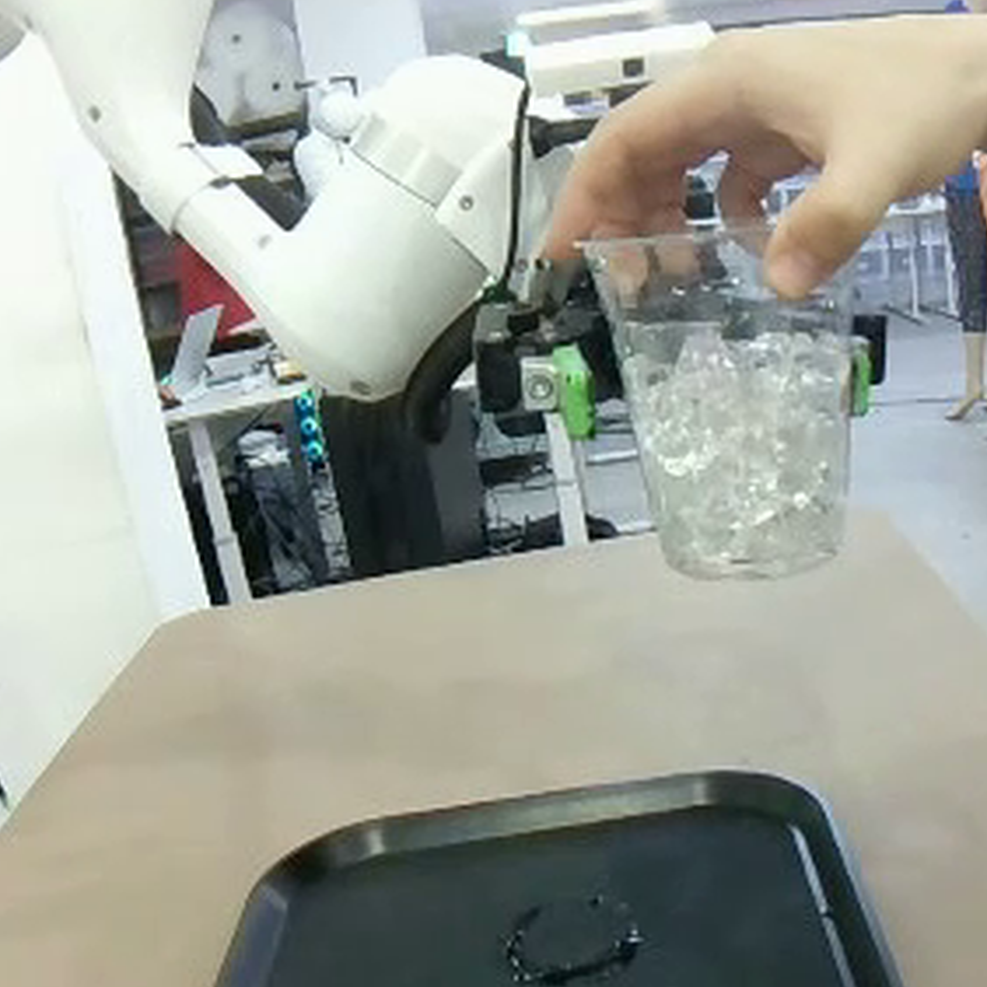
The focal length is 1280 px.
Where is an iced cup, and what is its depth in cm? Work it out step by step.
Position in the image: (736, 376)
Endpoints: (713, 233), (750, 574)
Apparent size = sqrt((750 - 713)**2 + (574 - 233)**2) = 343 px
Actual size ~ 10.6 cm
Depth = focal length * actual size / apparent size = 1280 * 10.6 / 343 = 39.6 cm
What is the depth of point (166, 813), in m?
0.673
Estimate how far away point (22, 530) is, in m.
1.893
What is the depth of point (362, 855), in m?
0.575
